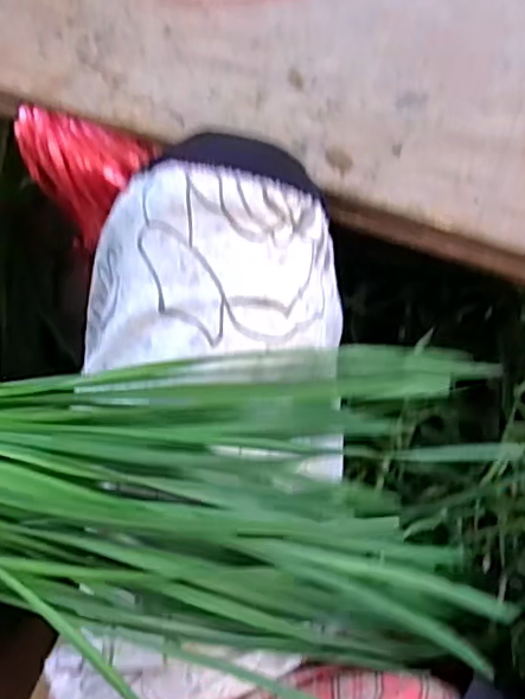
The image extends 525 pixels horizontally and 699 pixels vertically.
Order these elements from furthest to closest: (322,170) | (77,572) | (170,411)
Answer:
(322,170) > (170,411) > (77,572)

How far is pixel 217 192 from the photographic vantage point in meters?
0.348

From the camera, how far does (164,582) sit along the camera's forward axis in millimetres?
309

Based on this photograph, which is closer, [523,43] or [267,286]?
[267,286]

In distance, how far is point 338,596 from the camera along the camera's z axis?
31.8 cm

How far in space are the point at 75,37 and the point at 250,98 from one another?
12.5 centimetres

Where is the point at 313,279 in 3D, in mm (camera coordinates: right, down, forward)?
(27, -35, 364)

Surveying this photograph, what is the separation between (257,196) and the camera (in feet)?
1.145

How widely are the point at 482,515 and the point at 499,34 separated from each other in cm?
34.0

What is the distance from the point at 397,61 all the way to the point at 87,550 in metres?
0.336

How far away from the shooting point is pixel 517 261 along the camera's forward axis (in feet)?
1.334

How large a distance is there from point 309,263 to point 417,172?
10.5 centimetres

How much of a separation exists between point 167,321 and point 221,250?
4.4cm

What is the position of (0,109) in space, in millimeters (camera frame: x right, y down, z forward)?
(-178, -161, 496)

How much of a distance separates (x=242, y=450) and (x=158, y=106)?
0.762 ft

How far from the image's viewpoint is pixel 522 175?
1.336ft

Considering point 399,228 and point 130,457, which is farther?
point 399,228

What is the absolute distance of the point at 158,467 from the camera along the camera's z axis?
1.085 feet

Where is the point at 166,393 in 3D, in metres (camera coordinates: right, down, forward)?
(-0.046, 0.022, 0.336)

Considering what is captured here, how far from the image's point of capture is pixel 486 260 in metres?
0.416

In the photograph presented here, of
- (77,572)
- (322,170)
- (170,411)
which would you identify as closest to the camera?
(77,572)

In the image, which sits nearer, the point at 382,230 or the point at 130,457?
the point at 130,457

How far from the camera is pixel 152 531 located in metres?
0.305
